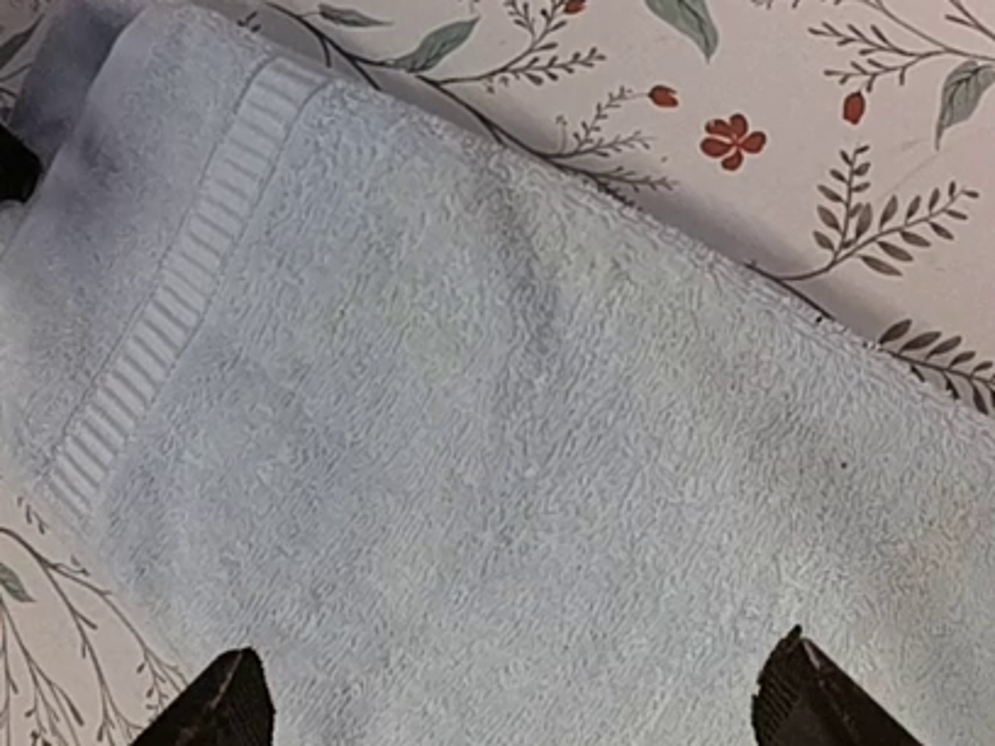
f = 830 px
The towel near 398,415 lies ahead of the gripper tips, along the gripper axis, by 111 millimetres.
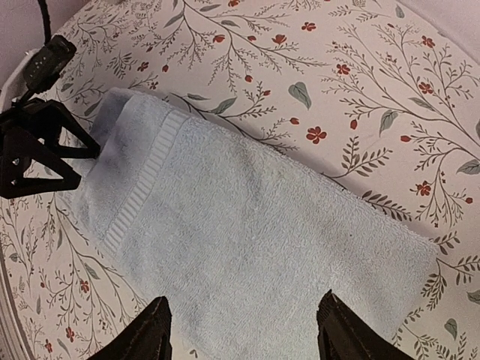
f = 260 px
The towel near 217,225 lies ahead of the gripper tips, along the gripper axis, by 106 millimetres.
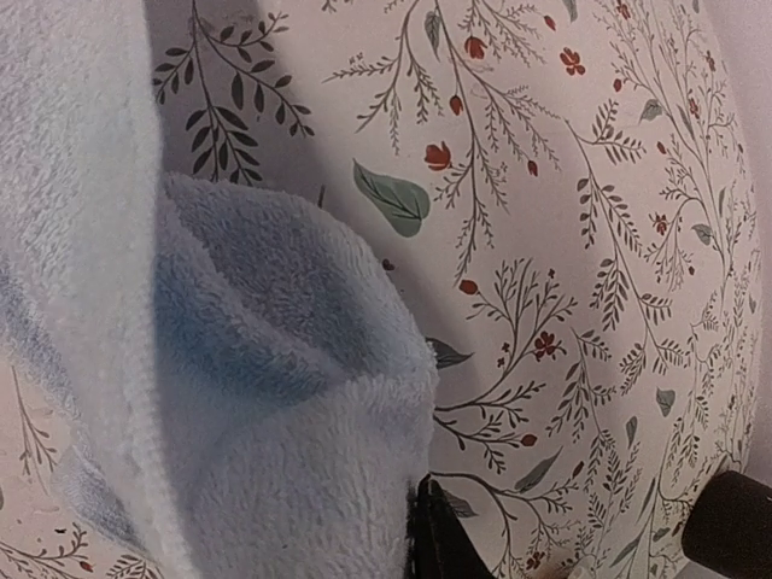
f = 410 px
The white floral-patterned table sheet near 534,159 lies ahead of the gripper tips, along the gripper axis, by 113 millimetres.
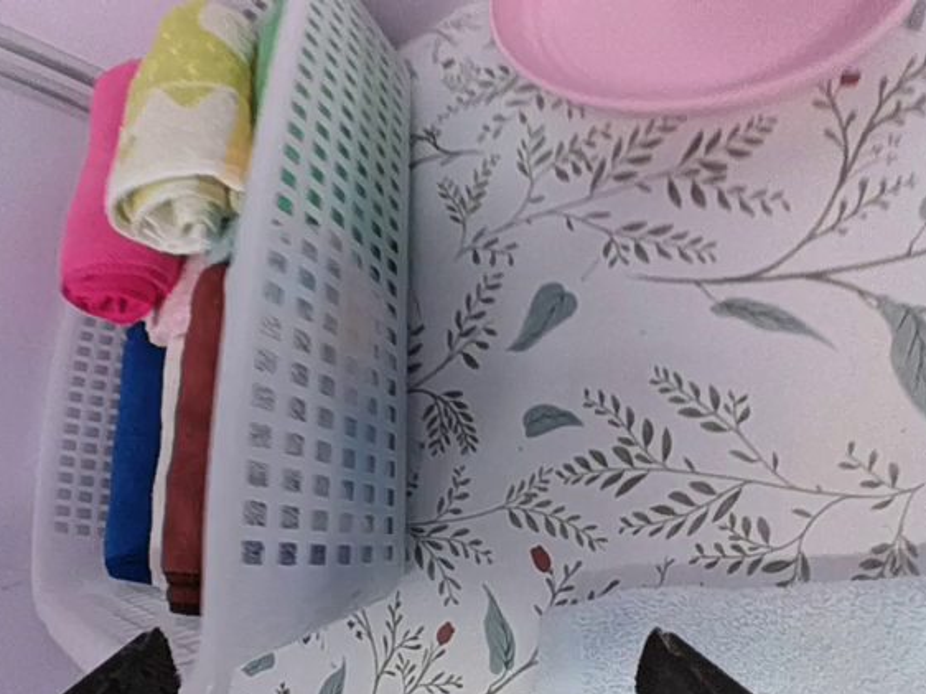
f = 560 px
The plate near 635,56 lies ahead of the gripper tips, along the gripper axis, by 166 millimetres.
